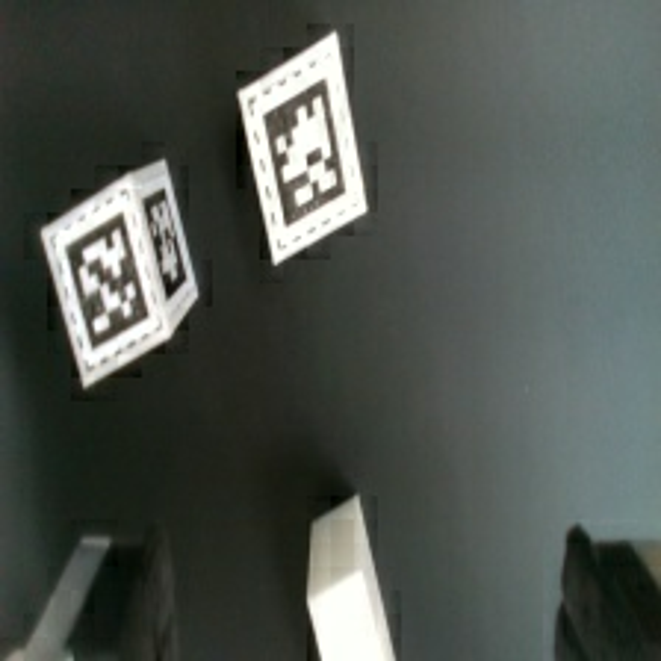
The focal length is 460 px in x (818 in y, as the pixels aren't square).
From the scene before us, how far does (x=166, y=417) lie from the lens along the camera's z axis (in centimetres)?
18.6

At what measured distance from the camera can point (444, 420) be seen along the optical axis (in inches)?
7.31

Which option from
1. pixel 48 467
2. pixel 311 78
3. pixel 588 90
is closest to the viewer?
pixel 311 78

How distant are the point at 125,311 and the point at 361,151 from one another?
8.6 centimetres

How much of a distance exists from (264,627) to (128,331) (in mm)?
94

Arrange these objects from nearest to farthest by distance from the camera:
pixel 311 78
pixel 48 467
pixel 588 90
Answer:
1. pixel 311 78
2. pixel 588 90
3. pixel 48 467

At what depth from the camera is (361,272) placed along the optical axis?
0.18 metres

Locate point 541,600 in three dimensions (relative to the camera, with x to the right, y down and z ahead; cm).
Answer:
(8.7, 6.5, 19.8)

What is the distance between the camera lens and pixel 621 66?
0.17 metres

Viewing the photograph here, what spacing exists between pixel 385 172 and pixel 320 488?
76 millimetres

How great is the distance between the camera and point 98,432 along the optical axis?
186mm

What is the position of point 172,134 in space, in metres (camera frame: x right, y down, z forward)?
(-0.059, -0.039, 0.169)

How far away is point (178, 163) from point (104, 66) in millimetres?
31

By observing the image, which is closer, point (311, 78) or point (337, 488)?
point (311, 78)

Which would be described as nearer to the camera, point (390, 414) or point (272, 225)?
point (272, 225)

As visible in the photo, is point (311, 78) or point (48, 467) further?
point (48, 467)

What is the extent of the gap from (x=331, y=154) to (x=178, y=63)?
0.06 metres

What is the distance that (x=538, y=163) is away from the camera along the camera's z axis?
17.0 cm

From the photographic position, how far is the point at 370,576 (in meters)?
0.18

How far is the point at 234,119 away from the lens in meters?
0.17

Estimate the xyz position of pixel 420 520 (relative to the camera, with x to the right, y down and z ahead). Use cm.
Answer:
(3.5, 4.5, 19.2)

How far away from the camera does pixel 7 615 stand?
0.20 metres
